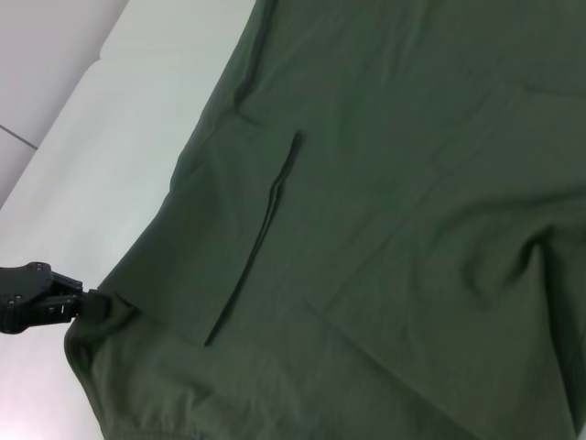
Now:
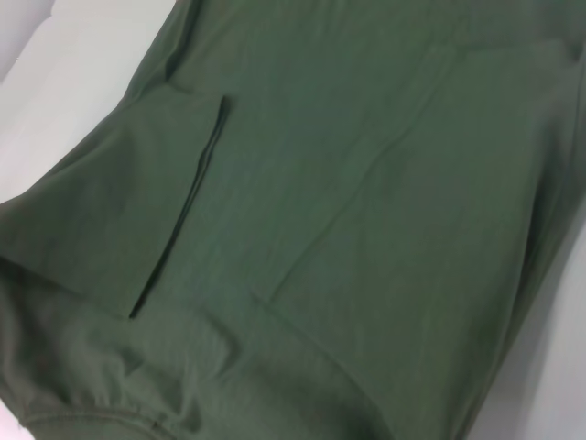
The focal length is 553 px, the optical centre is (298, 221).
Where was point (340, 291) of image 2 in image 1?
[413, 397]
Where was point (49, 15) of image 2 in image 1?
[98, 58]
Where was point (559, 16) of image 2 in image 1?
out of view
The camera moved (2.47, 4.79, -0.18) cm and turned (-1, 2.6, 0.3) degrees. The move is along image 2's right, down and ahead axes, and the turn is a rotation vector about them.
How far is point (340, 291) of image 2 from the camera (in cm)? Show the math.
In image 1: (413, 397)
Lens distortion: small
Corrected for the turn = (413, 397) rotated by (1, -2.6, -0.3) degrees = (387, 384)
Disparity in y = 384 - 291 = 93 px
Pixels from centre = 384 - 221 = 163 px
Depth = (focal length · move down - pixels from centre · move ahead) / disparity = (553 · 4.79 - 163 · (-0.18)) / 93 = (2648.87 - (-29.34)) / 93 = 2678.21 / 93 = 28.8 cm
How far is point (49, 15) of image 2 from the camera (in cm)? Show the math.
In image 1: (98, 58)
Lens distortion: small
Corrected for the turn = (98, 58) rotated by (1, -2.6, -0.3) degrees = (67, 46)
Disparity in y = 46 - 15 = 31 px
Pixels from centre = 46 - 221 = -175 px
Depth = (focal length · move down - pixels from centre · move ahead) / disparity = (553 · 4.79 - (-175) · (-0.18)) / 31 = (2648.87 - 31.5) / 31 = 2617.37 / 31 = 84.4 cm
